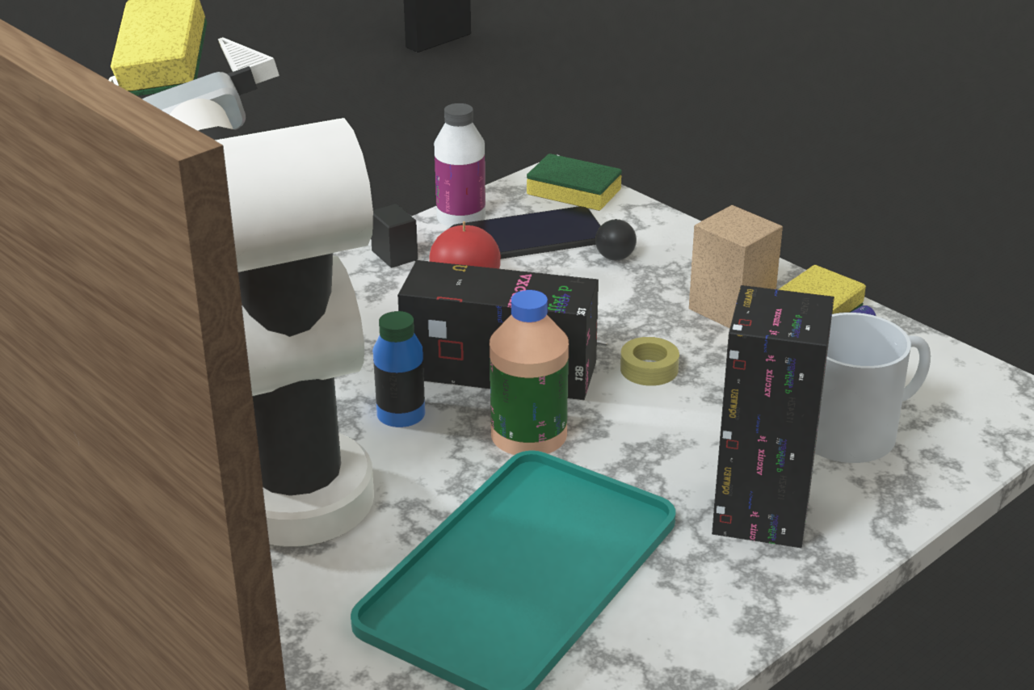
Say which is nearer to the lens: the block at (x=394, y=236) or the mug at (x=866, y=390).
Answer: The mug.
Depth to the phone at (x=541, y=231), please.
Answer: 5.5 ft.
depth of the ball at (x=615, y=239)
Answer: 5.3 ft.
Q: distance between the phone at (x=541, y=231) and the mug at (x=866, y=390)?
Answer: 1.6 ft.
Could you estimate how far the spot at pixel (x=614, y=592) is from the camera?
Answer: 3.9 ft.
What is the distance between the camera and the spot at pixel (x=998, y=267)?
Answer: 10.9 ft.
